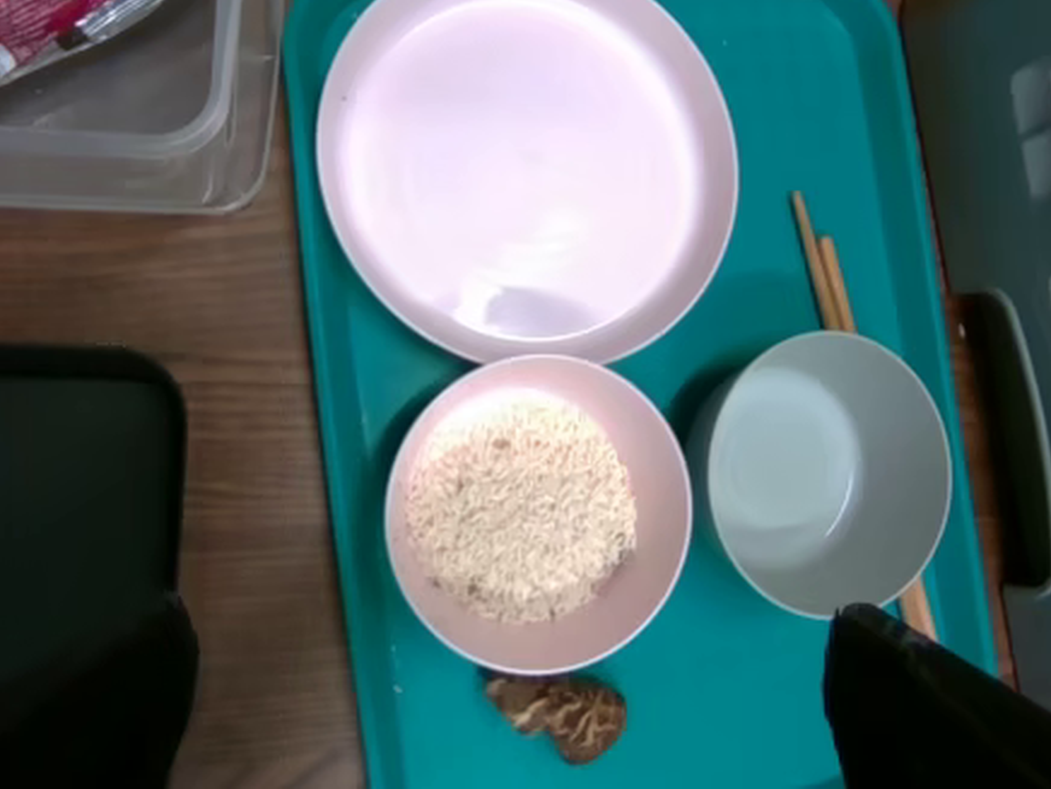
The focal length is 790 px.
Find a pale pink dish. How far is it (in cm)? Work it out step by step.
Location: (529, 141)
Endpoints: (316, 154), (734, 154)
Size in pixels = 734 - 316 = 418 px
Actual size ≈ 18.7 cm
Distance = focal length * actual size / size in pixels = 790 * 18.7 / 418 = 35.3 cm
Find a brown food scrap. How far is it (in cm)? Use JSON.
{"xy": [572, 708], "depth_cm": 31.3}
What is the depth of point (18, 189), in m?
0.289
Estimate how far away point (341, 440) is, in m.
0.319
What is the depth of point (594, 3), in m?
0.358
